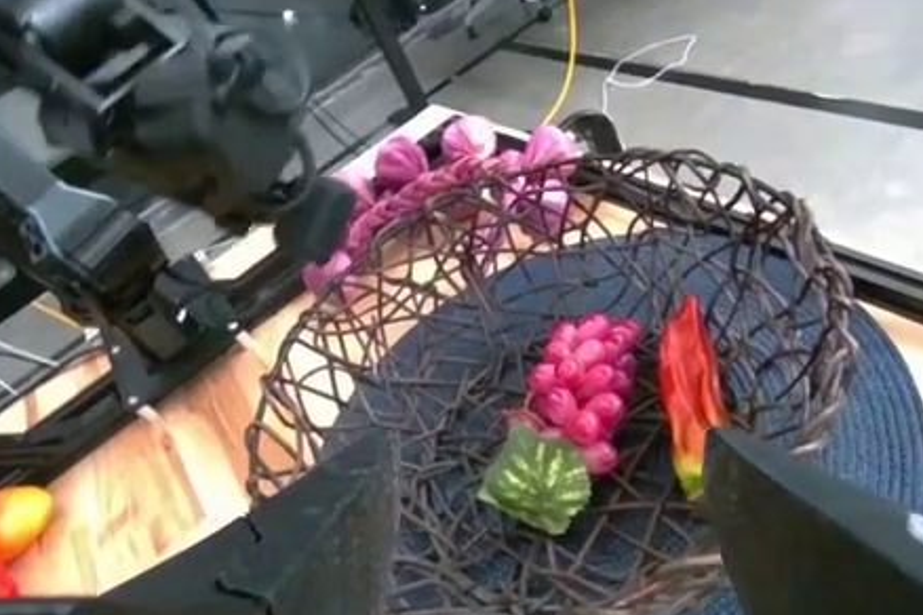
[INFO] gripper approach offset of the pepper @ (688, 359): 0.261 m.
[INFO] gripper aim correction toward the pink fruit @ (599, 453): Right 0.041 m / down 0.125 m.
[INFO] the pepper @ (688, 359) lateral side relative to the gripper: Right.
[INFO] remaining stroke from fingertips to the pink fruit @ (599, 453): 0.214 m.
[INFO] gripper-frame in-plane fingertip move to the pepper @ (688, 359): Right 0.096 m / down 0.092 m.
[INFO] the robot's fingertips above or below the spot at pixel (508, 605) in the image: Above.
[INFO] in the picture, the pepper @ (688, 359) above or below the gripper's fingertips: Above.
